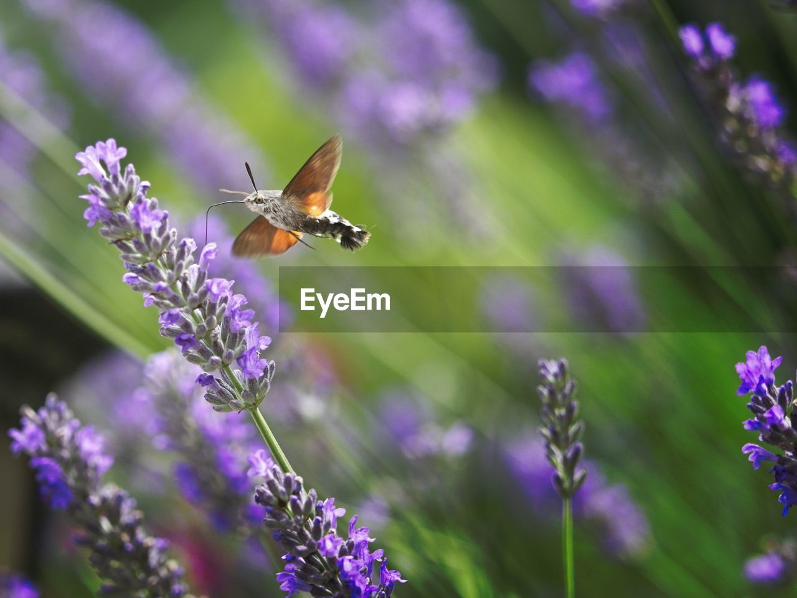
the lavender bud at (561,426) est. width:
1 cm
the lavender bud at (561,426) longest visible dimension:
3 cm
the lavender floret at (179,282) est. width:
2 cm
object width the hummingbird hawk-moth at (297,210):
3 cm
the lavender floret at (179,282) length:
7 cm
